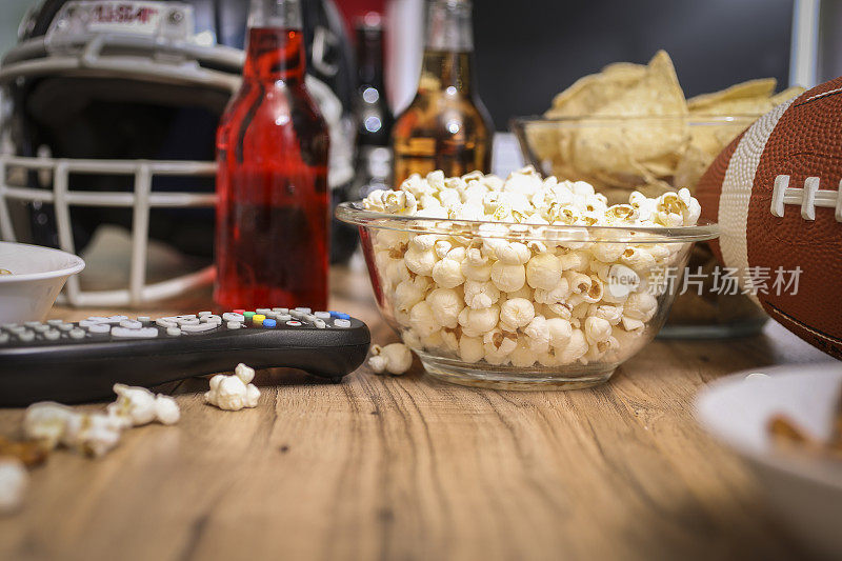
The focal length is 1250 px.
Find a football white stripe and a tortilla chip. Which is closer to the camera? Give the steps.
Football white stripe: at (743, 191), depth ≈ 71.4 cm
Tortilla chip: at (638, 133), depth ≈ 78.7 cm
Comparison: 71.4 < 78.7
Closer to the camera: football white stripe
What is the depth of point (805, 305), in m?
0.68
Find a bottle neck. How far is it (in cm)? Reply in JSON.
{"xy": [369, 57], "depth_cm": 112.2}
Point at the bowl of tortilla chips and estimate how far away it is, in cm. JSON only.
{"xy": [654, 160], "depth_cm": 79.6}
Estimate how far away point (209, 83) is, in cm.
83.4
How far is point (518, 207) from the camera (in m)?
0.68
